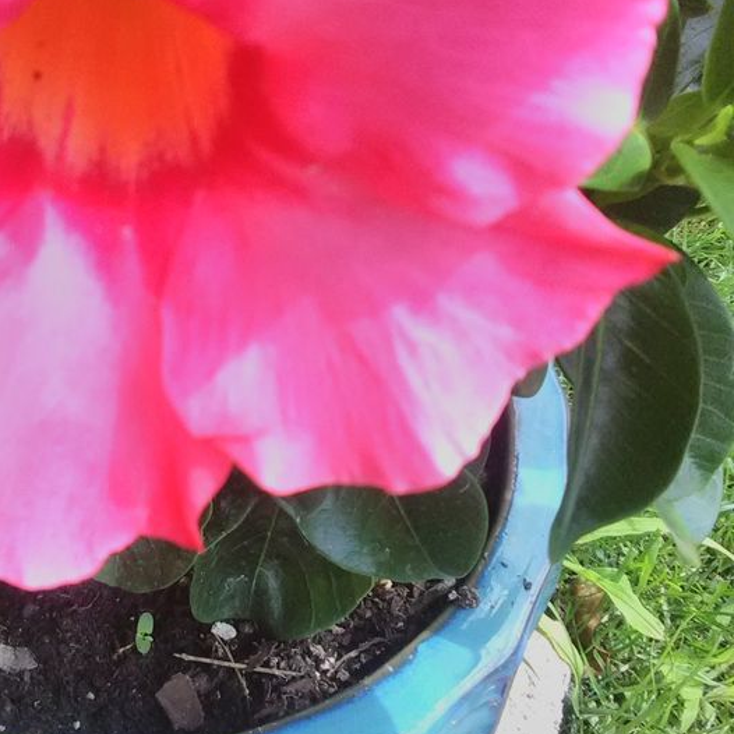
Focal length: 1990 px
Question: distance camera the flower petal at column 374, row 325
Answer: The camera is 171 mm from the flower petal at column 374, row 325.

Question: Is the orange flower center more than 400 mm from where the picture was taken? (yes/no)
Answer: No.

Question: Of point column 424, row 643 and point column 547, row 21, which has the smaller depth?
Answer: It's point column 547, row 21.

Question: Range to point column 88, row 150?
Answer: Point column 88, row 150 sits about 187 mm away.

